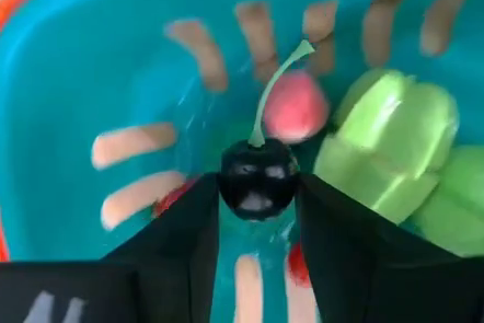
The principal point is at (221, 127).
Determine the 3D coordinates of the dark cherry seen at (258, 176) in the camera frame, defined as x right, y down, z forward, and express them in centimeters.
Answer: (0.9, 1.4, 9.9)
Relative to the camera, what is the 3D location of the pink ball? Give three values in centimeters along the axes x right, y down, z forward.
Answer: (2.8, -0.3, 14.7)
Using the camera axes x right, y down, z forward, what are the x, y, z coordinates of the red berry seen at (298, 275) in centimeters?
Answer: (3.4, 7.1, 16.8)
